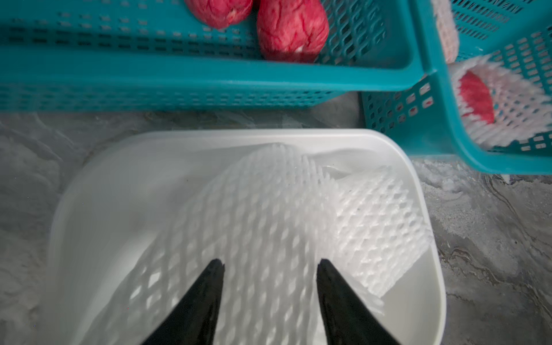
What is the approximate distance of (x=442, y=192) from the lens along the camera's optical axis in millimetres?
257

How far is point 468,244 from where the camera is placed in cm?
25.0

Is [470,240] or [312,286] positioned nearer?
[312,286]

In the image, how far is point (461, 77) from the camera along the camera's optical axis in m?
0.137

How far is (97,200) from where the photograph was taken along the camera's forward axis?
11.2 centimetres

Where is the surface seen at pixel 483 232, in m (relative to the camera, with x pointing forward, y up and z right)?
(0.262, -0.089, 0.288)

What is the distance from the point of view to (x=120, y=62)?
80 millimetres

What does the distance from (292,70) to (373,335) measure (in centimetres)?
10.5

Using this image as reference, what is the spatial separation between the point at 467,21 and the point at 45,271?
0.514m

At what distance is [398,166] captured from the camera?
16.2 cm

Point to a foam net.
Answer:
(269, 203)

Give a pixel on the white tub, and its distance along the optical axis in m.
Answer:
(98,191), 0.110 m

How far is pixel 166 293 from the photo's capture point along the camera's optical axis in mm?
88

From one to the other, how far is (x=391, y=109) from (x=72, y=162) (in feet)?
0.916

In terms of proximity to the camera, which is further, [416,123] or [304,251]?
[416,123]

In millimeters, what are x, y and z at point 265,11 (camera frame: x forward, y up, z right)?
(170, 125, -5)

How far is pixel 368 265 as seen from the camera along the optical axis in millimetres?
129

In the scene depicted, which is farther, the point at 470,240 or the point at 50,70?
the point at 470,240

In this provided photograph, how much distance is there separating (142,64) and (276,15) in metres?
0.127
